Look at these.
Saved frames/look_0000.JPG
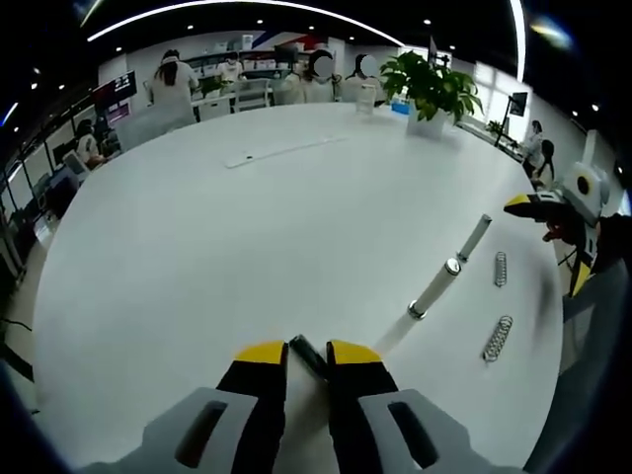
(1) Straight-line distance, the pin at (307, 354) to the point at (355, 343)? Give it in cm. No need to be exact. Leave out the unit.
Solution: 4
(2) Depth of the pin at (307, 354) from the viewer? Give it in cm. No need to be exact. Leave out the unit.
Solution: 12
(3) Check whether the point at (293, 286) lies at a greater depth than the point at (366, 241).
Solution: Nope
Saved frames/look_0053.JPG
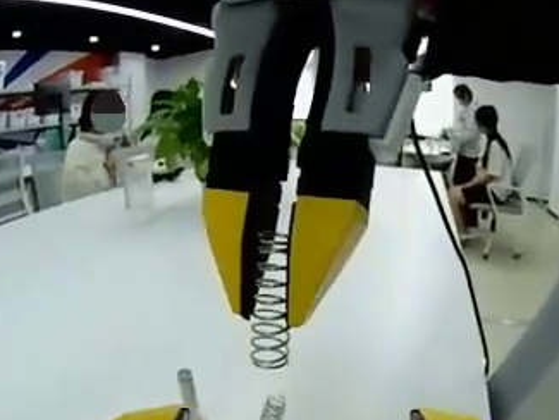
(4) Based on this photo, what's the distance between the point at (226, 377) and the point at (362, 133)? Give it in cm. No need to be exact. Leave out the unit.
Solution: 27
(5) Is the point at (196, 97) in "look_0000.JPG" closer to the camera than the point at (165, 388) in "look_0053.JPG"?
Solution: Nope
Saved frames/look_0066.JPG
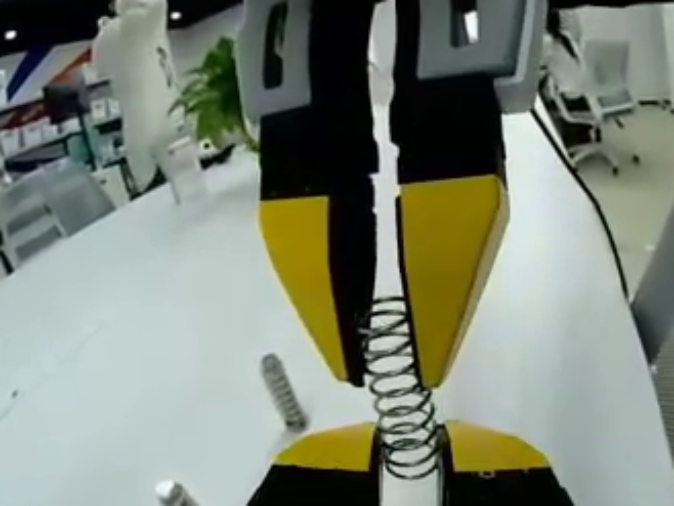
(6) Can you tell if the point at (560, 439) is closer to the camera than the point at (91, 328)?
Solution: Yep
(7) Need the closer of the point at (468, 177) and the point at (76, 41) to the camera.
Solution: point at (468, 177)
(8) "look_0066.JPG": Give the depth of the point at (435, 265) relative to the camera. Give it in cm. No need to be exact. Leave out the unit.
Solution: 9
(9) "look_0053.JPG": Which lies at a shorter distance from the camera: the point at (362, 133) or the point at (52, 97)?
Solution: point at (362, 133)
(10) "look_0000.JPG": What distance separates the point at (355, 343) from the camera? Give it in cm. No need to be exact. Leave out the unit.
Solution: 13
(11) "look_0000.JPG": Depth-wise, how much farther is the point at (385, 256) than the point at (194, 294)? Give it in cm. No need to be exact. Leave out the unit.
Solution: 4
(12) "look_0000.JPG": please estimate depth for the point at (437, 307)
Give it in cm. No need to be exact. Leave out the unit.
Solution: 15
